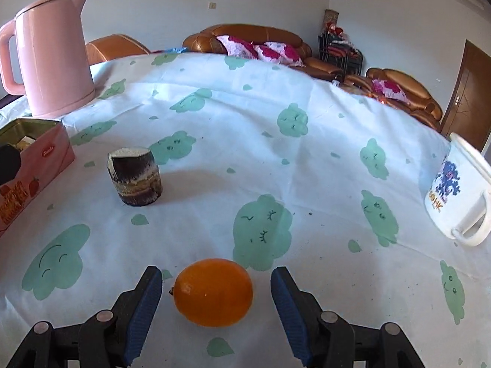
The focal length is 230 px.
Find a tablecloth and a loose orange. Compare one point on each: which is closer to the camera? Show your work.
Tablecloth: at (287, 149), depth ≈ 23.2 cm
Loose orange: at (213, 293), depth ≈ 10.2 cm
Compare the depths: 10.2 < 23.2
Closer to the camera: loose orange
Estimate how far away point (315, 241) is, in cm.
15.5
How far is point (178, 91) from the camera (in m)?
0.32
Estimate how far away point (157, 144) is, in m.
0.23
